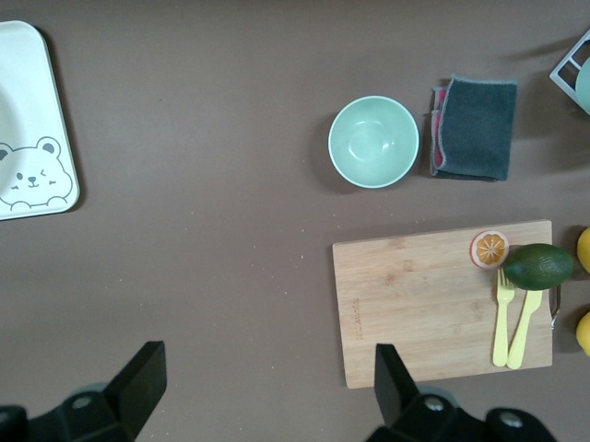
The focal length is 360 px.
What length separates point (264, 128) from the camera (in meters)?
0.517

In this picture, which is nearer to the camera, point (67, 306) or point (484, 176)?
point (484, 176)

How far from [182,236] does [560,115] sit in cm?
58.3

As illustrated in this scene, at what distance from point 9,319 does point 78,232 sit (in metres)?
0.189

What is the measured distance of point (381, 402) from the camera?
13.8cm

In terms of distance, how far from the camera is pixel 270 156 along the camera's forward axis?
0.523 metres

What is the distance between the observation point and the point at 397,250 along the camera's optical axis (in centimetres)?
52.9

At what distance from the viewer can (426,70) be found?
50.3 cm

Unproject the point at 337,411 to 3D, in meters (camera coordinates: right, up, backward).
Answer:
(0.067, -0.312, -0.585)

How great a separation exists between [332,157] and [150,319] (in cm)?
37.9

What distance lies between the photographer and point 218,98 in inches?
20.11

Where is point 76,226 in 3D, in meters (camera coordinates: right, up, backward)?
(-0.338, -0.007, -0.541)

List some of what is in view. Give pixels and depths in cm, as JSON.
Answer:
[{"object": "green bowl", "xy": [373, 140], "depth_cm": 50.4}, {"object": "avocado", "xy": [536, 265], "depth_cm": 47.1}, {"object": "orange slice", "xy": [489, 247], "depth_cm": 52.3}]

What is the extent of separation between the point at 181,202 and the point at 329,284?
0.258 meters

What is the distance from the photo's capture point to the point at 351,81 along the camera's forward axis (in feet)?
1.660

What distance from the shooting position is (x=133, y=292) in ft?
1.823
